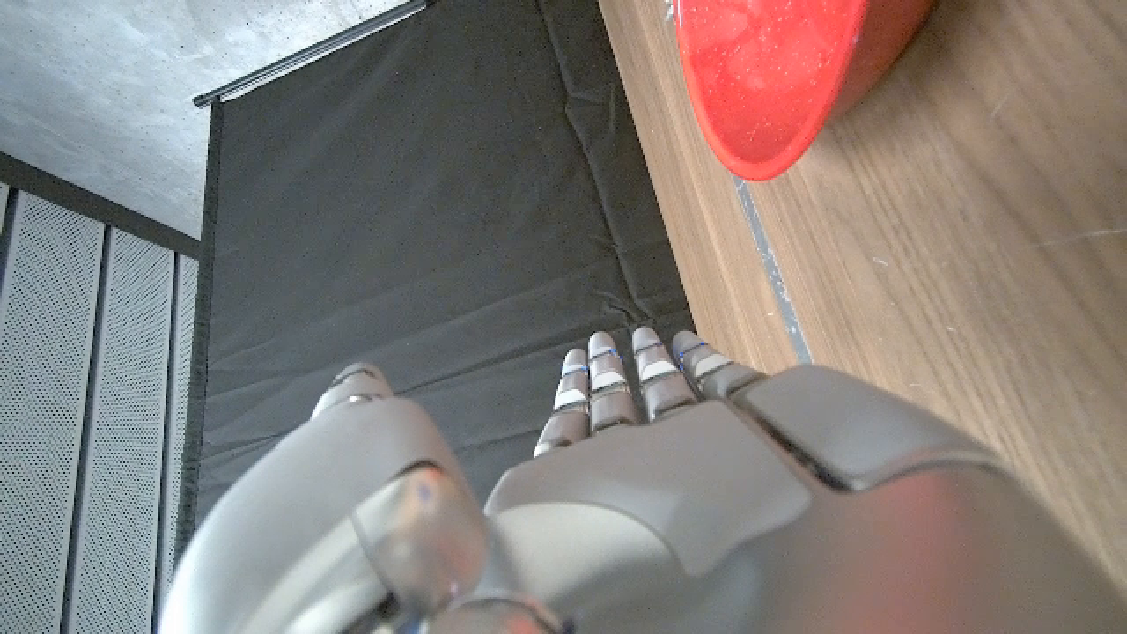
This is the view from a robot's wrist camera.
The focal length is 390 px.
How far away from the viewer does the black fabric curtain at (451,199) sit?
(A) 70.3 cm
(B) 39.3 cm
(A) 70.3 cm
